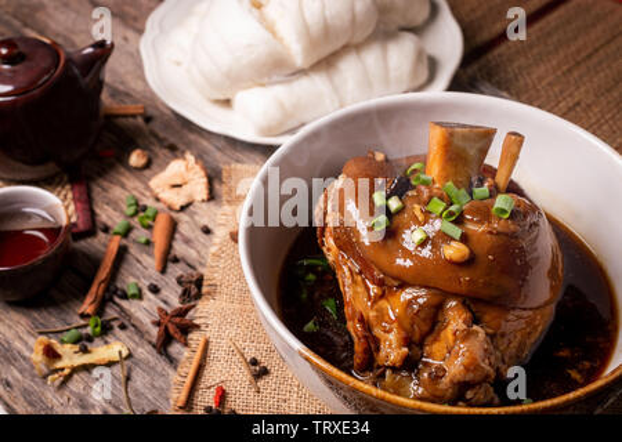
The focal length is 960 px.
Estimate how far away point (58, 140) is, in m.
0.632
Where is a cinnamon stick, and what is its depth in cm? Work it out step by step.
Pixel: (101, 279)
Edge pixels: (87, 315), (118, 235)
Span in pixels = √((118 - 87)² + (315 - 235)²) = 86 px
Actual span ≈ 5.2 cm
Distance from the camera = focal length × actual span / span in pixels = 960 × 5.2 / 86 = 58.0 cm
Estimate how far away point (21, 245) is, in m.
0.588
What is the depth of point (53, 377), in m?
0.547
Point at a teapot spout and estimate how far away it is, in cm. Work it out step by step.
Pixel: (93, 60)
Edge pixels: (82, 76), (105, 40)
Span in pixels = √((105 - 82)² + (76 - 40)²) = 43 px
Actual span ≈ 2.8 cm
Distance from the camera = focal length × actual span / span in pixels = 960 × 2.8 / 43 = 62.5 cm
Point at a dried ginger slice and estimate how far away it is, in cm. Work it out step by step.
Pixel: (71, 357)
Edge pixels: (31, 359), (129, 352)
Span in pixels = √((129 - 31)² + (359 - 352)²) = 98 px
Actual span ≈ 5.7 cm
Distance from the camera = focal length × actual span / span in pixels = 960 × 5.7 / 98 = 55.8 cm
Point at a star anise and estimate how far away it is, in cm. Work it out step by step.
Pixel: (173, 325)
Edge pixels: (156, 348), (194, 304)
Span in pixels = √((194 - 156)² + (348 - 304)²) = 58 px
Actual span ≈ 3.4 cm
Distance from the camera = focal length × actual span / span in pixels = 960 × 3.4 / 58 = 56.3 cm
